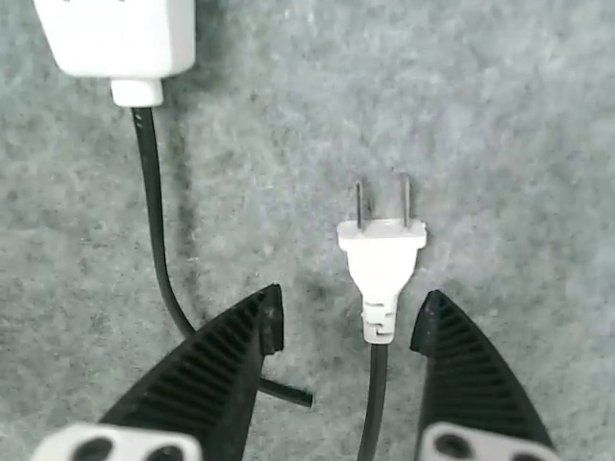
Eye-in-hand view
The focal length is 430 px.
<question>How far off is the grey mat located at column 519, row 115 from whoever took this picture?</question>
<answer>11.3 cm.</answer>
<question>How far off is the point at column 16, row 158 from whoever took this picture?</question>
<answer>12.7 cm.</answer>
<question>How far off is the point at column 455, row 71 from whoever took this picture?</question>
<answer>10.9 cm.</answer>
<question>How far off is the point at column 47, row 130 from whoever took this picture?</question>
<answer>12.3 cm.</answer>
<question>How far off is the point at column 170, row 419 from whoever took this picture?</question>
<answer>8.0 cm.</answer>
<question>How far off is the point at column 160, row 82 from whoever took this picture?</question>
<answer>10.8 cm.</answer>
